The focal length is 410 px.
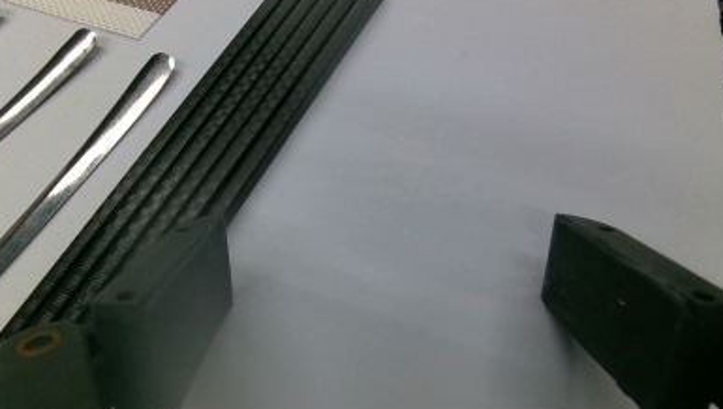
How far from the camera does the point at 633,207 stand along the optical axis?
11.6 centimetres

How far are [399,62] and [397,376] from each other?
0.331ft

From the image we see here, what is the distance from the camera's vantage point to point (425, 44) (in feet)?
0.48

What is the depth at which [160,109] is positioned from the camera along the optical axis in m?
0.13

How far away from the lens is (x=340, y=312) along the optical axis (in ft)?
0.33

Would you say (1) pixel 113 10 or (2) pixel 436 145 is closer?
(2) pixel 436 145

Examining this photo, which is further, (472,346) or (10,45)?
(10,45)

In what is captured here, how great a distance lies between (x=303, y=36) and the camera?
5.50 inches

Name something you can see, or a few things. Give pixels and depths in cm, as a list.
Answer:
- black strip (235, 128): 12.0 cm

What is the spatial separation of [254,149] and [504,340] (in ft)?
0.27

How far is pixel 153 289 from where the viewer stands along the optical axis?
59mm

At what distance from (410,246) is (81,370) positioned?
0.252ft

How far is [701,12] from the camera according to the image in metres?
0.16

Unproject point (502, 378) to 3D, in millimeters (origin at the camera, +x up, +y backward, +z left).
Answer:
(-40, -93, -32)

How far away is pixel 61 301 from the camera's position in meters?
0.10

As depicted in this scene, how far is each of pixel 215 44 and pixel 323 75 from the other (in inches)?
1.76

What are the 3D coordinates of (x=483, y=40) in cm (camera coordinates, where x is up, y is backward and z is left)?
(5.9, -14.8, -4.4)
